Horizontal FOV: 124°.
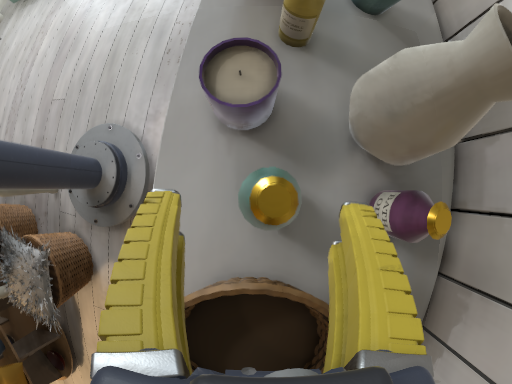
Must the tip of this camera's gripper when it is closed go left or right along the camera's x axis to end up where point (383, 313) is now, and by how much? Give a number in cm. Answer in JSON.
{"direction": "right", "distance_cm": 3.9}

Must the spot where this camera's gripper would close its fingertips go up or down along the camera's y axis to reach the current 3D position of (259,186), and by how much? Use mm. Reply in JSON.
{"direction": "up", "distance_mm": 27}

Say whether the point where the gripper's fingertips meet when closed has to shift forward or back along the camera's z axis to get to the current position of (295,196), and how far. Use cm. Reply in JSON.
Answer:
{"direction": "forward", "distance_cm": 3.3}

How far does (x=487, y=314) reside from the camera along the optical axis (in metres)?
0.17

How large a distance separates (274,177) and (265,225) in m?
0.05

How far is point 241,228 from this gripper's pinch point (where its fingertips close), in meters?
0.15

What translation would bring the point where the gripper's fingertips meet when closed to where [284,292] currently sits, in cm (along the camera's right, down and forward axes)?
(2.5, 7.5, 7.1)

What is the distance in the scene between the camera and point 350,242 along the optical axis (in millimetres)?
105

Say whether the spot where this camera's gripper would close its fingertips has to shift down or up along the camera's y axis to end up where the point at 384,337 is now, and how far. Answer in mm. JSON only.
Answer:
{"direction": "down", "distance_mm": 21}

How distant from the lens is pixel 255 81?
21.6 centimetres

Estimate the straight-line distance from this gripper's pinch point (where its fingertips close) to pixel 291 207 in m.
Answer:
0.04

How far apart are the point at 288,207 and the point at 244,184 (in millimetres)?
56

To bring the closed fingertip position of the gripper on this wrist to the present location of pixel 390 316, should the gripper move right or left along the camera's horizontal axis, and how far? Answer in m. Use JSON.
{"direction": "right", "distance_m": 0.041}

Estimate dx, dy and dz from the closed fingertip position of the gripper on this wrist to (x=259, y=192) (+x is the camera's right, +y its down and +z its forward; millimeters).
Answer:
(0, -22, 29)

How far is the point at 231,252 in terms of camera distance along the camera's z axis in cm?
29.4

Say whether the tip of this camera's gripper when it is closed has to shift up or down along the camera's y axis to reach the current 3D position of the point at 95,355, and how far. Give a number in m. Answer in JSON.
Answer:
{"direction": "down", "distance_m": 0.019}

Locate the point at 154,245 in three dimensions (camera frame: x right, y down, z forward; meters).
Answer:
(-0.041, 0.022, 0.088)

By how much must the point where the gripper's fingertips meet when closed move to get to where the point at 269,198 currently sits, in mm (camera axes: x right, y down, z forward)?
(7, -18, 29)

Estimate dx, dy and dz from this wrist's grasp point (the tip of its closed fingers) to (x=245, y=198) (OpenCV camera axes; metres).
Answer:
(-0.012, -0.017, 0.062)

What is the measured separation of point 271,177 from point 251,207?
0.03 m
